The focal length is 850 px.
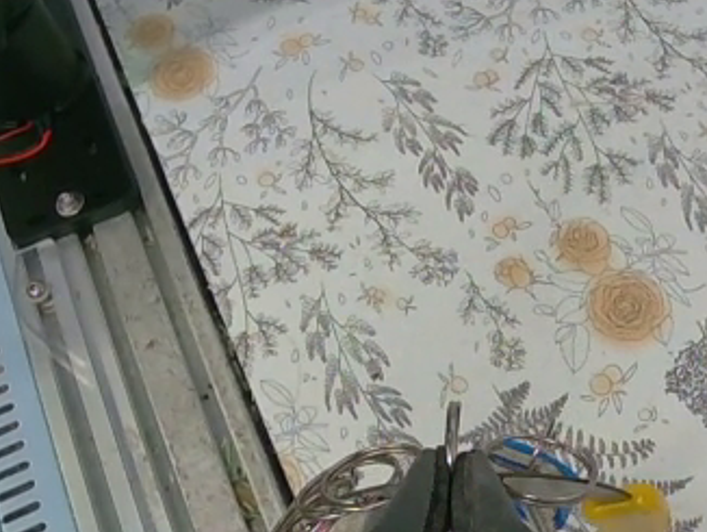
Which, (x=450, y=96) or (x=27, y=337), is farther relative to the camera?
(x=450, y=96)

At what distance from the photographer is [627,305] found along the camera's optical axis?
40.2 cm

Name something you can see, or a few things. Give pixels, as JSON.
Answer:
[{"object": "keyring", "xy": [335, 502]}]

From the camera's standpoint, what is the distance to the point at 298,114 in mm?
493

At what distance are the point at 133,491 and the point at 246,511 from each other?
54 mm

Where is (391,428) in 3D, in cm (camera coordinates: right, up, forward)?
(1.8, -7.5, 39.0)

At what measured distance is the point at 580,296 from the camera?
0.408m

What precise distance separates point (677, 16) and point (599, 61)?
57mm

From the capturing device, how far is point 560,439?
37.4cm

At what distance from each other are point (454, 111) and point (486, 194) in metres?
0.058

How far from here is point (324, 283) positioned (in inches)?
17.13

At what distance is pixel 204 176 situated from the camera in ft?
1.580

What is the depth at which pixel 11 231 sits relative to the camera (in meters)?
0.470

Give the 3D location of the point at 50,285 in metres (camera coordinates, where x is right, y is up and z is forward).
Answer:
(-0.155, -0.011, 0.461)

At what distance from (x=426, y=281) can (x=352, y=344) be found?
4.9 centimetres

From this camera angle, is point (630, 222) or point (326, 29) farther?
point (326, 29)

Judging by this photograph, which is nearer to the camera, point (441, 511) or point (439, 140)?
point (441, 511)

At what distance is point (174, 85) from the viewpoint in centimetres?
51.8
